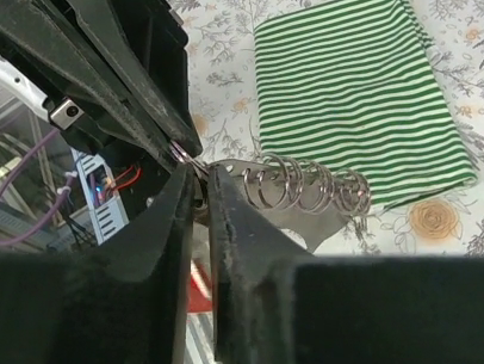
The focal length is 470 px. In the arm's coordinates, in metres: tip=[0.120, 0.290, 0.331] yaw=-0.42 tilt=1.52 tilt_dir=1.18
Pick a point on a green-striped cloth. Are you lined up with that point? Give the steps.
Green-striped cloth: at (349, 94)
Going straight down, the gripper lands at: (368, 347)
Gap right in the image: about 0.031 m, after correcting for the viewing angle (in raw pixels, the point is left of the landing spot)
Gap up in the image: about 0.246 m
Image right, in the arm's axes = (cos(yaw), sin(yaw)) = (cos(-0.42), sin(-0.42)) = (0.913, -0.408)
Image up, in the arm's axes = (-sin(yaw), cos(yaw)) = (0.408, 0.913)
Move = gap right * image right + gap up * image up = 0.031 * (0.913, -0.408) + 0.246 * (0.408, 0.913) = (0.129, 0.212) m
New position = tip + move = (0.120, 0.290) + (0.129, 0.212) = (0.249, 0.502) m
Distance to move = sqrt(0.129^2 + 0.212^2) = 0.248 m
Lined up (within 0.02 m)? 0.248 >= 0.02, so no
